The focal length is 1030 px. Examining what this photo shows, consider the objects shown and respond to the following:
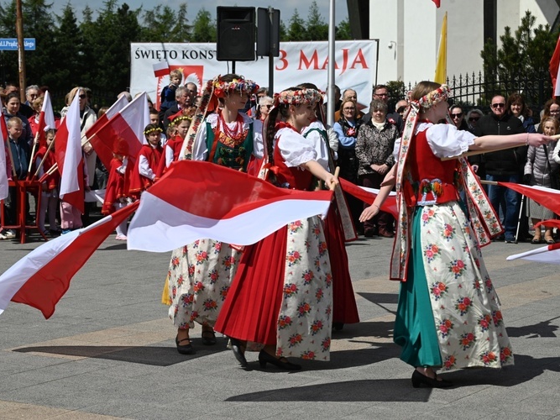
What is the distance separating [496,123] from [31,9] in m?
58.9

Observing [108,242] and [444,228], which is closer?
[444,228]

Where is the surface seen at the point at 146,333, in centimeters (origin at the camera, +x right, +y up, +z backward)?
(-104, -96, -808)

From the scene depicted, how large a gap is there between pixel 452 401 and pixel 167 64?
1656 centimetres

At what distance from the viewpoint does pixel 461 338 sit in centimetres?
622

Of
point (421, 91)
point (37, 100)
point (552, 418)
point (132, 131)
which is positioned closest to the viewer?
point (552, 418)

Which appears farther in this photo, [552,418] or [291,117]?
[291,117]

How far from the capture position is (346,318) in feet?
26.0

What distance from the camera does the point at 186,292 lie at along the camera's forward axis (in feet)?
24.7

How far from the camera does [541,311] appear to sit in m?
8.79

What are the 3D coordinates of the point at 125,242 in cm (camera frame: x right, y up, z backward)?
(-223, -47, -1492)

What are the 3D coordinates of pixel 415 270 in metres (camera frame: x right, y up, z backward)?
(0.84, -0.37, -6.40)

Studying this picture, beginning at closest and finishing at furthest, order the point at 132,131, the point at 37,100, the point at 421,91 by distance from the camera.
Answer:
the point at 421,91
the point at 132,131
the point at 37,100

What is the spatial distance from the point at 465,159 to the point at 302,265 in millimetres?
1285

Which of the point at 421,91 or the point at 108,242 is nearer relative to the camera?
the point at 421,91

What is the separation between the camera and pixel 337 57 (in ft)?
67.2

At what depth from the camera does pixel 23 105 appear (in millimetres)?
17121

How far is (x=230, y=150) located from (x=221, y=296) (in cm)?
108

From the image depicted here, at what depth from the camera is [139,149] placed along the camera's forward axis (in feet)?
44.9

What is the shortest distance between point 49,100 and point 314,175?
8.69 m

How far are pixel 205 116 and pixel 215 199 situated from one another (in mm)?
1446

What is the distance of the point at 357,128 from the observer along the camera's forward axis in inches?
595

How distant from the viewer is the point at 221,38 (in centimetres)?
1474
